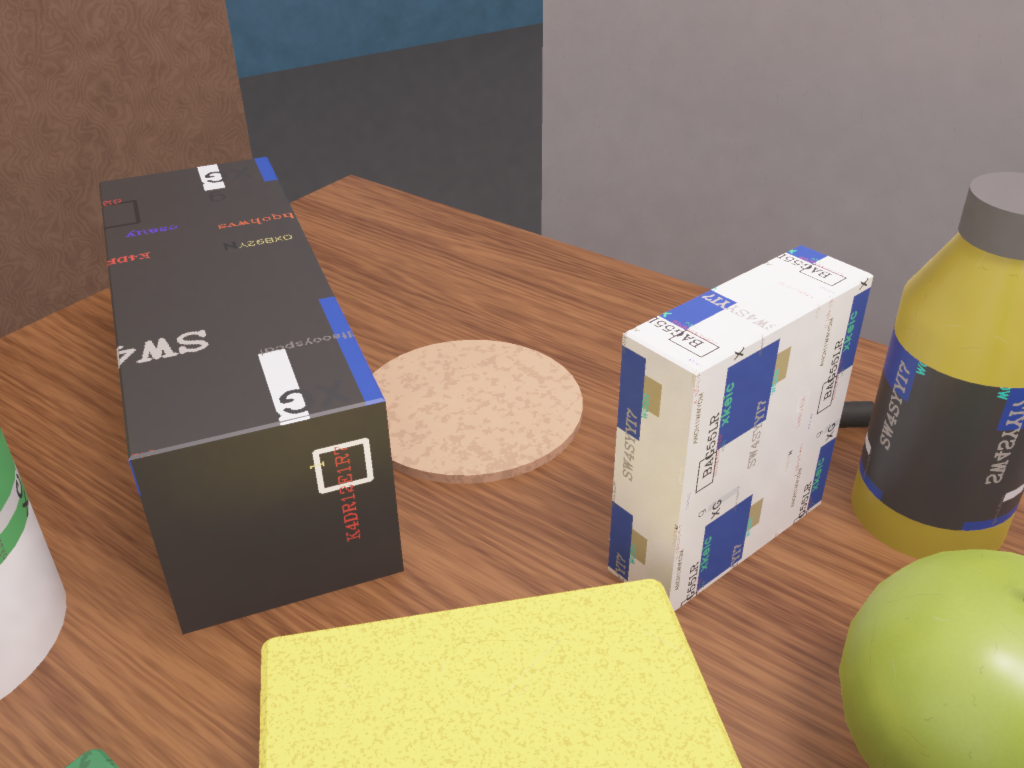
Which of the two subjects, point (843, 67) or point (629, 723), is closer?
point (629, 723)

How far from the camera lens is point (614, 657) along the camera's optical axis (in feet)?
0.832

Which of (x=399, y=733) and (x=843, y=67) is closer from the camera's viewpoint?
(x=399, y=733)

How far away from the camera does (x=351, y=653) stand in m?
0.256

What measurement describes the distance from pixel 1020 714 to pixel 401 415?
0.237 meters

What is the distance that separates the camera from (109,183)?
40.0 cm

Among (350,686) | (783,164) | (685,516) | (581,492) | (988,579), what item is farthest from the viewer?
(783,164)

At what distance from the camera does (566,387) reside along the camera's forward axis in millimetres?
392

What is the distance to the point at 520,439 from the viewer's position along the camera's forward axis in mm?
365

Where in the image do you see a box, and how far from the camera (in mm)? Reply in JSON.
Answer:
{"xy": [731, 418], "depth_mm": 268}

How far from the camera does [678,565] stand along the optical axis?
0.287 metres

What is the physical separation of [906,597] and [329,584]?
0.169 metres

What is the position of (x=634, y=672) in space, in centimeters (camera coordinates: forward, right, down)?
(25.0, 3.2, 7.4)

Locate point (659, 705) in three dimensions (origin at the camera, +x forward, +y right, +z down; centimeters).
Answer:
(24.1, 3.7, 8.0)

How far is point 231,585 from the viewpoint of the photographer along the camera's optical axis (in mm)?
291

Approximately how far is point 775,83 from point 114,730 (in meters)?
0.536

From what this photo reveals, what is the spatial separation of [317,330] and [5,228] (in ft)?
1.046

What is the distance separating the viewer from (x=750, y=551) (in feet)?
1.041
